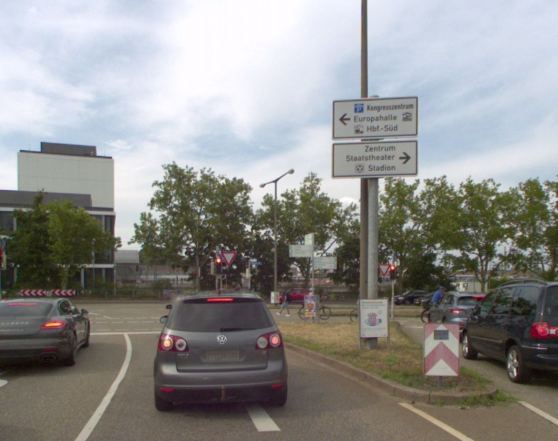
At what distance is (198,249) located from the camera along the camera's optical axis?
45.0 metres

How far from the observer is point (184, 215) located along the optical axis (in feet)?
138

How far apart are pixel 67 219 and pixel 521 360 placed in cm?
3789

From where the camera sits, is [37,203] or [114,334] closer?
[114,334]

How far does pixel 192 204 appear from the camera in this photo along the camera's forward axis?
44248 mm

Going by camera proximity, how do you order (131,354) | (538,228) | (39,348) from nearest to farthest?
1. (39,348)
2. (131,354)
3. (538,228)

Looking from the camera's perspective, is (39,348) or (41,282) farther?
(41,282)

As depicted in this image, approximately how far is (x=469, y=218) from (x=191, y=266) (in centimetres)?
3425

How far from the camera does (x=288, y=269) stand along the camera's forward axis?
1837 inches

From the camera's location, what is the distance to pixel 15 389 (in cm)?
658

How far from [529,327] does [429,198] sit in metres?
47.0

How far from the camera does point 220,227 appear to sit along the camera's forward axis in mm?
42045

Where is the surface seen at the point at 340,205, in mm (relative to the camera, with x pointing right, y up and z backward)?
(6273, 1308, -48544)

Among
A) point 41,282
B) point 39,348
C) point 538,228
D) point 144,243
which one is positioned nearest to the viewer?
point 39,348

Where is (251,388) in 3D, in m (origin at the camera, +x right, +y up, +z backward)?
(-0.35, -2.02, -5.26)

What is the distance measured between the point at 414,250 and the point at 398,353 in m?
44.7

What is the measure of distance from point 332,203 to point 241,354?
1723 inches

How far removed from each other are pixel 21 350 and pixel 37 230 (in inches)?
1457

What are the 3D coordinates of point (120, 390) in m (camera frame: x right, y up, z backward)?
(-2.46, -2.57, -6.49)

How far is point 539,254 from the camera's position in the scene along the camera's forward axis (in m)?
60.7

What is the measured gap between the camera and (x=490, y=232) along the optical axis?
5651 cm

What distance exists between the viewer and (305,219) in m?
46.1
